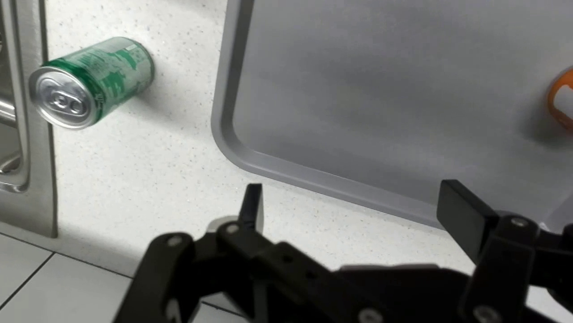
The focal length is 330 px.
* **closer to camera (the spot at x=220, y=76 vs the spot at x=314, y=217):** The spot at x=220, y=76
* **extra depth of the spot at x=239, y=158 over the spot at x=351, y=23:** 8 centimetres
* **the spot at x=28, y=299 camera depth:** 48 centimetres
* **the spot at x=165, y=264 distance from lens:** 9 centimetres
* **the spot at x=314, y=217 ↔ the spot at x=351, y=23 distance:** 24 centimetres
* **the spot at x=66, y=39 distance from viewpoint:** 34 centimetres
